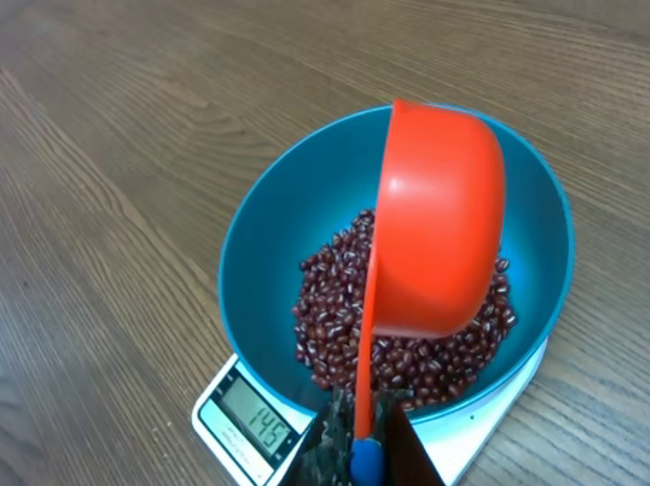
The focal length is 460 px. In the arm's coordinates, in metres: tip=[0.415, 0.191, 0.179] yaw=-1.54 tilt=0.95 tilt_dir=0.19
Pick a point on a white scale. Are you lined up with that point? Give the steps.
White scale: at (251, 428)
Going straight down, the gripper lands at: (446, 477)
Gap right in the image ≈ -0.115 m
Gap up in the image ≈ 0.027 m
Image right, in the arm's axes = (cos(yaw), sin(yaw)) = (cos(-1.54), sin(-1.54)) = (0.031, -1.000)
Image up, in the arm's axes = (-sin(yaw), cos(yaw)) = (1.000, 0.031)
Move = gap right * image right + gap up * image up = -0.115 * (0.031, -1.000) + 0.027 * (1.000, 0.031) = (0.023, 0.116) m
Goal = tip + move = (0.415, 0.191) + (0.023, 0.116) = (0.438, 0.307) m
Length of the move = sqrt(0.023^2 + 0.116^2) = 0.118 m
Lined up (within 0.02 m)? 0.118 >= 0.02, so no
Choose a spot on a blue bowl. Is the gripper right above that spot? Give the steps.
Blue bowl: at (310, 193)
Going straight down, the gripper lands at: (446, 477)
Gap right in the image ≈ -0.065 m
Gap up in the image ≈ 0.149 m
Image right, in the arm's axes = (cos(yaw), sin(yaw)) = (cos(-1.54), sin(-1.54)) = (0.031, -1.000)
Image up, in the arm's axes = (-sin(yaw), cos(yaw)) = (1.000, 0.031)
Move = gap right * image right + gap up * image up = -0.065 * (0.031, -1.000) + 0.149 * (1.000, 0.031) = (0.147, 0.070) m
Goal = tip + move = (0.415, 0.191) + (0.147, 0.070) = (0.562, 0.261) m
Length of the move = sqrt(0.147^2 + 0.070^2) = 0.163 m
Lined up (within 0.02 m)? 0.163 >= 0.02, so no
